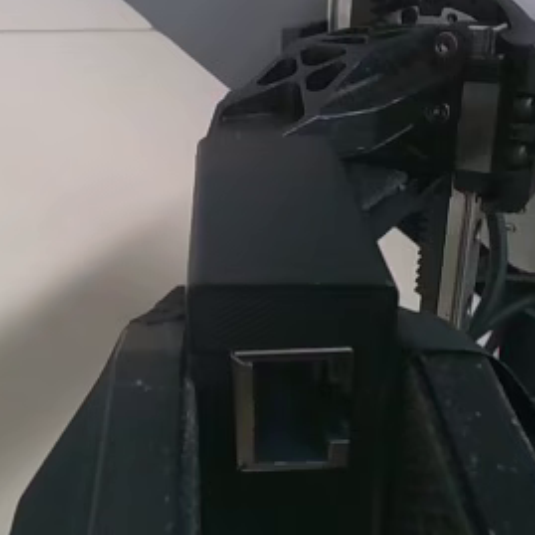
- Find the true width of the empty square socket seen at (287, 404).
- 11 mm
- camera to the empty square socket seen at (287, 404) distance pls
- 74 mm
